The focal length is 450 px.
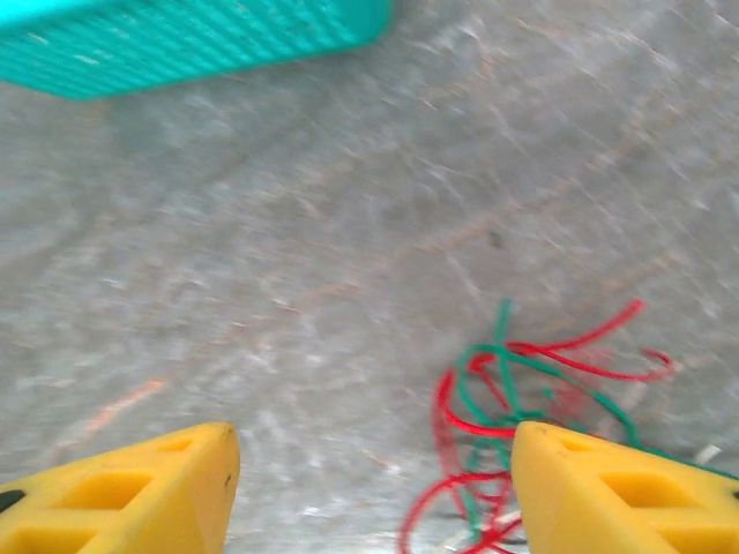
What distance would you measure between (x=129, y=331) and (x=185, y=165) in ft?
0.304

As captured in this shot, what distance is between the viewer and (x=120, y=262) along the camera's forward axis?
0.243 m

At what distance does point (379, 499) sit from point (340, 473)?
2.0 centimetres

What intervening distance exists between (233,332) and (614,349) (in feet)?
0.559

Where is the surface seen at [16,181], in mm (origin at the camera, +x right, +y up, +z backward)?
(-215, 55, -269)

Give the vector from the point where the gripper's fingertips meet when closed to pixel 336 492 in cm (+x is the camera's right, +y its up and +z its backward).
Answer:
(-1.7, -6.2, -10.5)

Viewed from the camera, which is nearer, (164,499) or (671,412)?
(164,499)

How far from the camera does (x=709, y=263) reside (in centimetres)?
17.6

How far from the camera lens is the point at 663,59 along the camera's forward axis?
7.51 inches

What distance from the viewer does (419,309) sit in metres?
0.201

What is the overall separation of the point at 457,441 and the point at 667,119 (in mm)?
161

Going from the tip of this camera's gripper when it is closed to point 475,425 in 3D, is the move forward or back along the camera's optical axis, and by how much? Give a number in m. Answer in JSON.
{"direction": "forward", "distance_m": 0.094}

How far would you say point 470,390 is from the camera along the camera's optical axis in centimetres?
19.1

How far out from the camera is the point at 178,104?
0.814 ft

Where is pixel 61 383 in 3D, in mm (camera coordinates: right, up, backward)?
(-169, -60, -241)

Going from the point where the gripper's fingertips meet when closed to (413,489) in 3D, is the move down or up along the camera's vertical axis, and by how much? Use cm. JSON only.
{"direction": "down", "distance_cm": 5.7}

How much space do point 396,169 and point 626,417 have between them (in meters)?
0.142

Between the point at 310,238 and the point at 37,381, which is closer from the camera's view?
the point at 310,238

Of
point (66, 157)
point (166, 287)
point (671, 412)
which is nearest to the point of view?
point (671, 412)

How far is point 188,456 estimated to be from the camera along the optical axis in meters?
0.075

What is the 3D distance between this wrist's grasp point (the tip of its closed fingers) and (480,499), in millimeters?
116

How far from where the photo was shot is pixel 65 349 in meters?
0.244

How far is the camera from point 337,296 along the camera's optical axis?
0.691 ft

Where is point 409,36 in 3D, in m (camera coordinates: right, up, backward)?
(0.017, 0.116, -0.220)

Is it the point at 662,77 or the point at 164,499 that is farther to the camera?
the point at 662,77

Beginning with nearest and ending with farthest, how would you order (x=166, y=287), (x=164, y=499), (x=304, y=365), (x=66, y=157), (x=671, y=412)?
1. (x=164, y=499)
2. (x=671, y=412)
3. (x=304, y=365)
4. (x=166, y=287)
5. (x=66, y=157)

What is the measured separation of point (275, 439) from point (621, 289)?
0.164 meters
